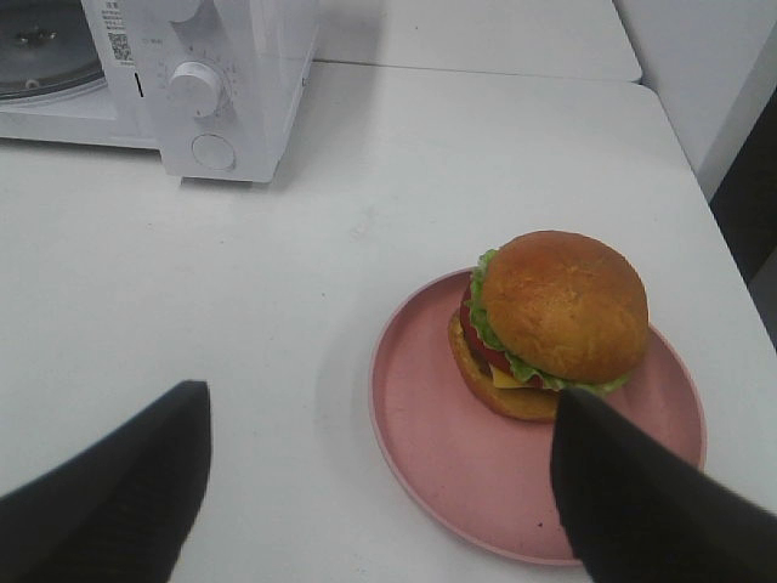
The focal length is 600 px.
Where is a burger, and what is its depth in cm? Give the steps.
Location: (553, 318)
Edge pixels: (457, 367), (638, 277)
Size in the image = sqrt((638 - 457)**2 + (367 - 277)**2) = 202 px
Real size ~ 12.2 cm
Depth = focal length * real size / size in the image = 600 * 12.2 / 202 = 36.2 cm
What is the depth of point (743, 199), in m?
0.59
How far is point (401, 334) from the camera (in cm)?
41.5
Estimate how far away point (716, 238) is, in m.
0.51
